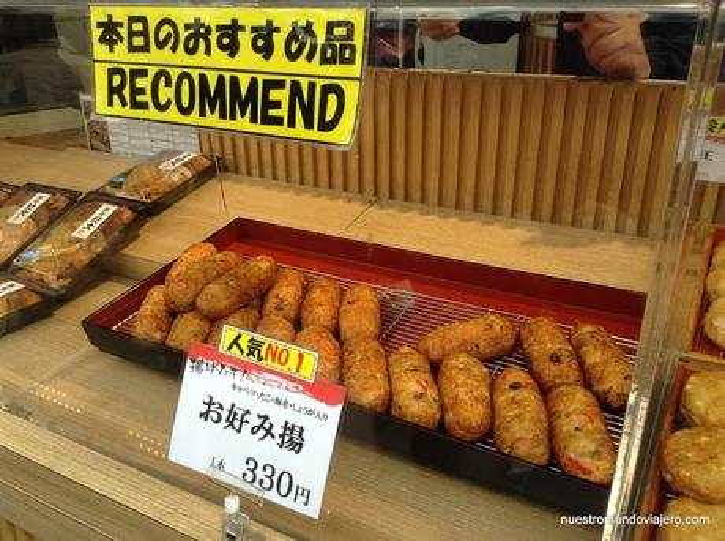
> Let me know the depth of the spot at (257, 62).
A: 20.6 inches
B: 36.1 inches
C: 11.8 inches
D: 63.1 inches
B
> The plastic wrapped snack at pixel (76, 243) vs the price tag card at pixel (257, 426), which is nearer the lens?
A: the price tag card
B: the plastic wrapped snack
A
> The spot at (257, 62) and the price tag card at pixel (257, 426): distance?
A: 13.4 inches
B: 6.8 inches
A
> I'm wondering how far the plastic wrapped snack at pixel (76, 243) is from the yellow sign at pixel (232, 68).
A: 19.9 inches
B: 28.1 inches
A
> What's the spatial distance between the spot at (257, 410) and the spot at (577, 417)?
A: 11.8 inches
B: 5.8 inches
A
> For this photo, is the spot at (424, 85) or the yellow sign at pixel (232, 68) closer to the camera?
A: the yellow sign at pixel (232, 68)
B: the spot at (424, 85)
A
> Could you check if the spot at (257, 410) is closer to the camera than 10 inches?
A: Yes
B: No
B
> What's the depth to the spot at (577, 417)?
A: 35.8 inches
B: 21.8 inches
A
